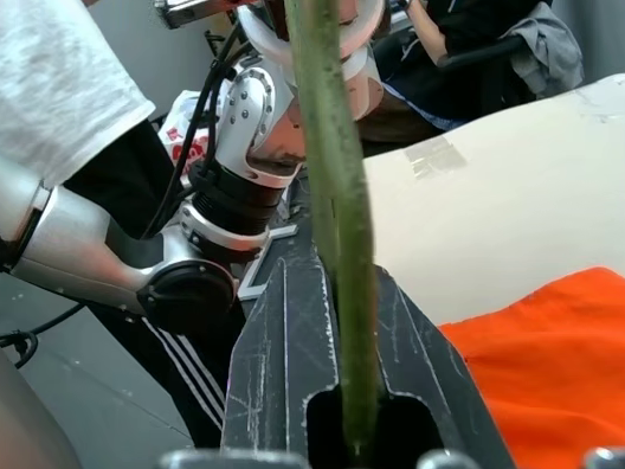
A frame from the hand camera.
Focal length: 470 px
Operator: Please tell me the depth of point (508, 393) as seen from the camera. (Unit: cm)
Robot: 29.6
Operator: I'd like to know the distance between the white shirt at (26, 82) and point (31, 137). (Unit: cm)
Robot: 8.4
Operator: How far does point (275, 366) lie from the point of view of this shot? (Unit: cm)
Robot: 6.2
